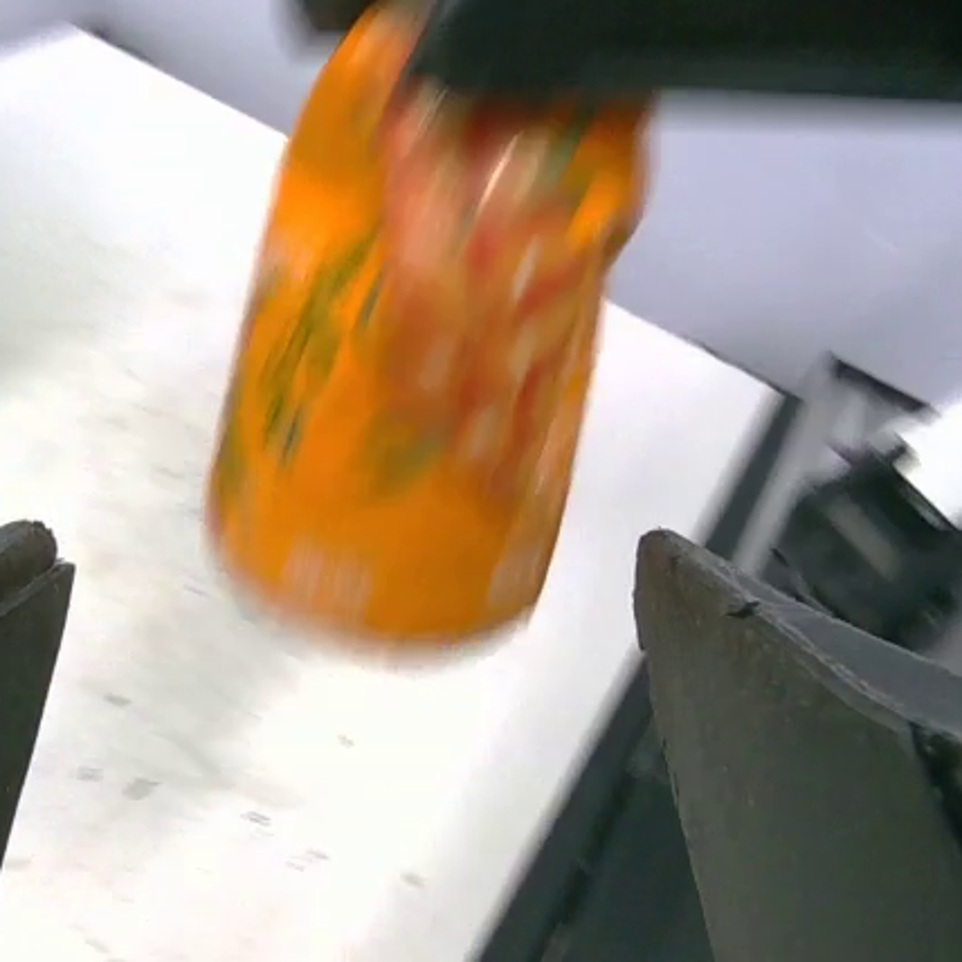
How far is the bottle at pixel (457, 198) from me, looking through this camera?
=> 11.6 cm
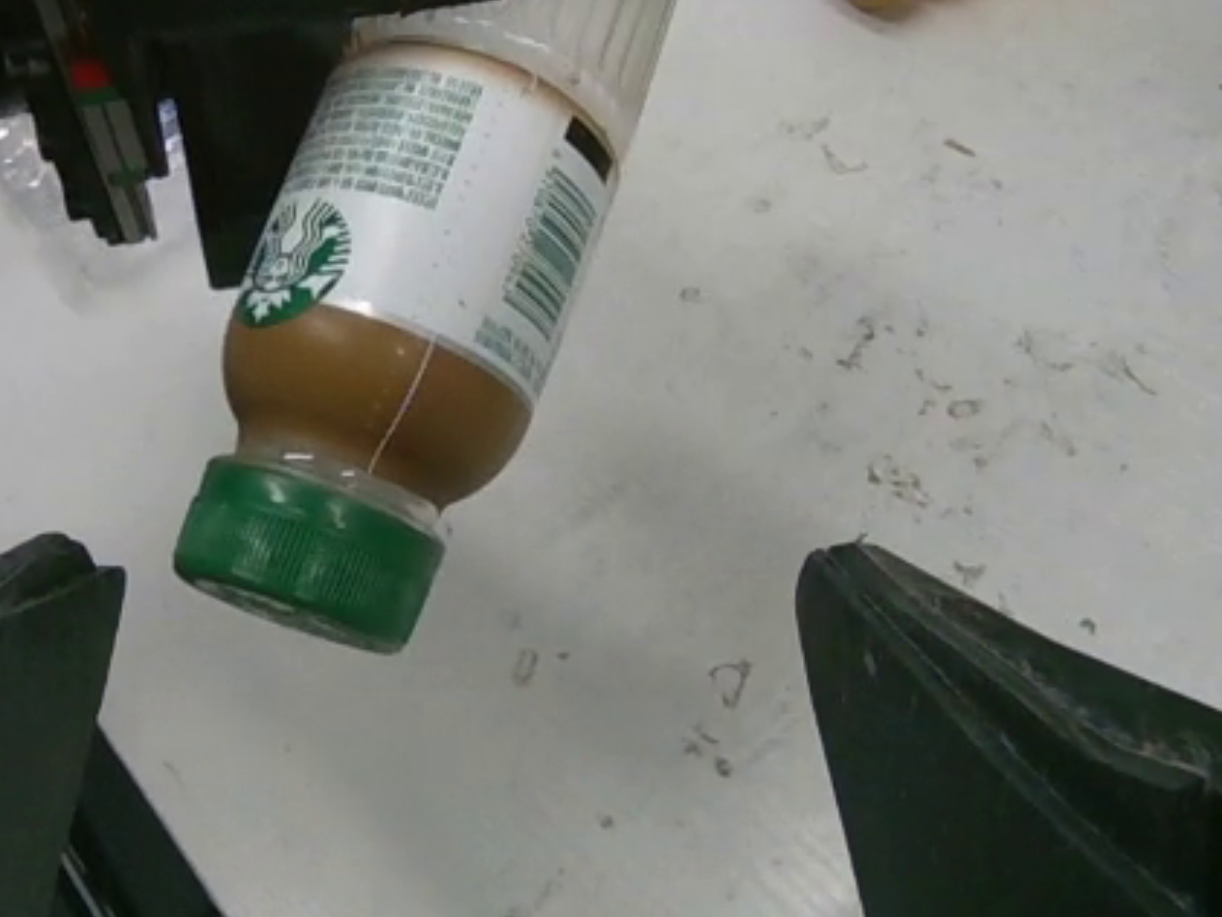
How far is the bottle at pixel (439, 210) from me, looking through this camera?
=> 19.1 cm
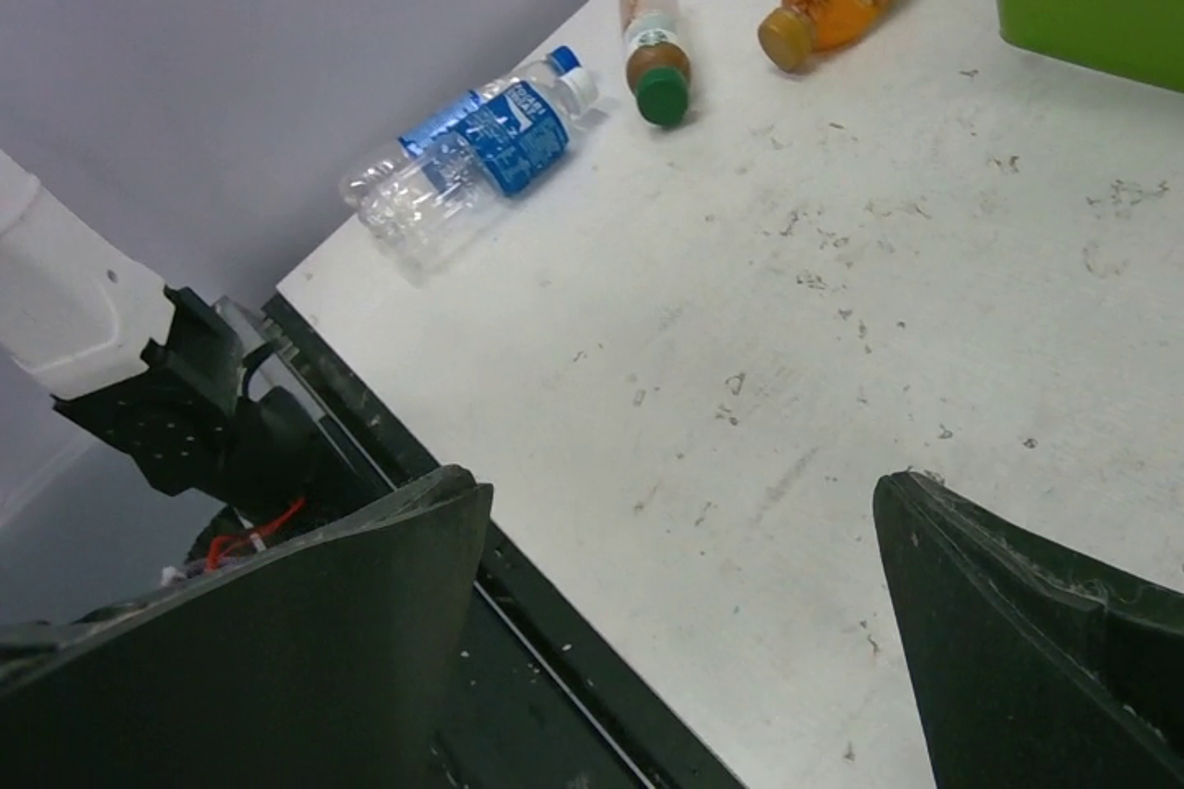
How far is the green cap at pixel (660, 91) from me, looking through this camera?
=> 53.4 cm
